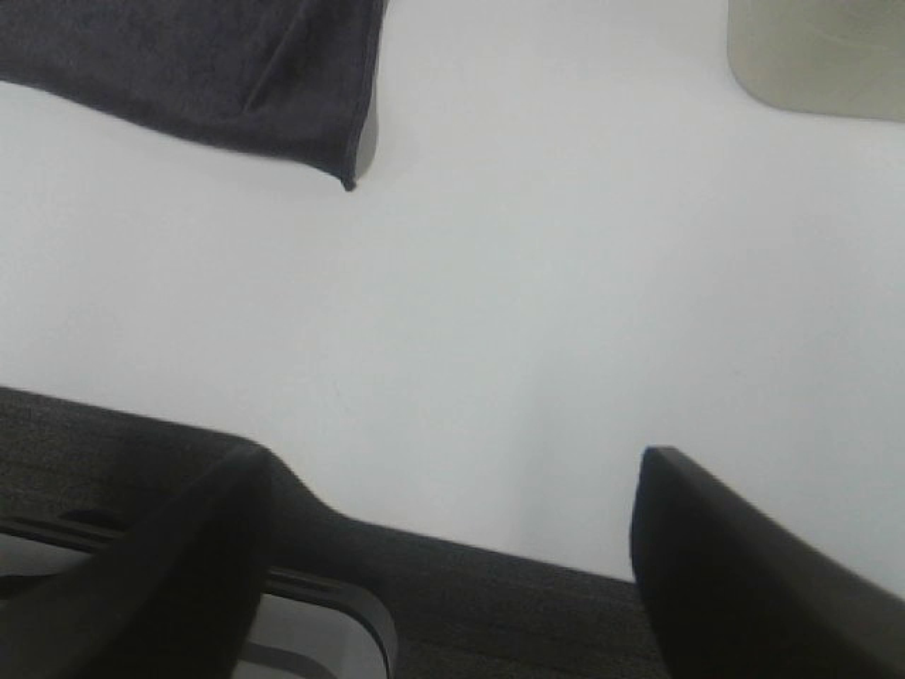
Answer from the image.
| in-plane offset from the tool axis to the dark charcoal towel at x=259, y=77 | 9 cm left and 6 cm up |
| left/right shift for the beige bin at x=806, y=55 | 15 cm right |
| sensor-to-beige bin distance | 29 cm |
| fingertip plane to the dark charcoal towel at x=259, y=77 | 27 cm |
